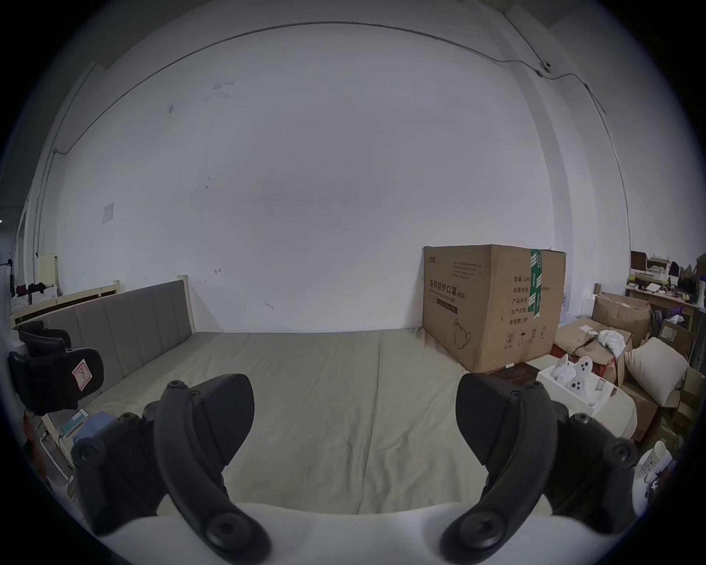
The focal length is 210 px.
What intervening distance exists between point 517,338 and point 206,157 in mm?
1981

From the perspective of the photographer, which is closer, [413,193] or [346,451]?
[346,451]

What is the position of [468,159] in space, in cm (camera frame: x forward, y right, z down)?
(110.2, 77.1, -82.3)

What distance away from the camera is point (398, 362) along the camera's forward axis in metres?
0.824

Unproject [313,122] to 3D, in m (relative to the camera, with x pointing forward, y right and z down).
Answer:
(1.026, -0.245, -0.989)

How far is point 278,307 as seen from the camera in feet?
3.863

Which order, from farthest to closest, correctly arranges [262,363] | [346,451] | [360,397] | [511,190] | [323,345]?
[511,190] > [323,345] > [262,363] > [360,397] > [346,451]

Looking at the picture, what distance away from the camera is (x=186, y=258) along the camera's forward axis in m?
1.076

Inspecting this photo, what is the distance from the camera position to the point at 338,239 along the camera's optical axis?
1.152 m

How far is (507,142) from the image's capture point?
1074 millimetres

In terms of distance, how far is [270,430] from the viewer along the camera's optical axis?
17.29 inches

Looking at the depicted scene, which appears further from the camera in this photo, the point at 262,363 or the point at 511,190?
the point at 511,190

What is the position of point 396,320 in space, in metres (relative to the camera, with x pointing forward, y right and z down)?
(1.242, 0.268, 0.227)

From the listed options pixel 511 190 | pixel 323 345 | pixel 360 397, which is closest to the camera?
pixel 360 397

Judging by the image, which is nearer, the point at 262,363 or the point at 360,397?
the point at 360,397

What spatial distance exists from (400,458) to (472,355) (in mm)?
516

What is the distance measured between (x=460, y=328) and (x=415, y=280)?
47.0 centimetres

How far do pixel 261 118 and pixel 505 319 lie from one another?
1.707 meters

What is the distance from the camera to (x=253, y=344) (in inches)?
39.39

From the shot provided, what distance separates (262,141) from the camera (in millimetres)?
1023

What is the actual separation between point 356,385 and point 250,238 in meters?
0.976

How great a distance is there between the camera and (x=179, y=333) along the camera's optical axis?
94.7cm

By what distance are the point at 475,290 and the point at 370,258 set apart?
2.034 ft
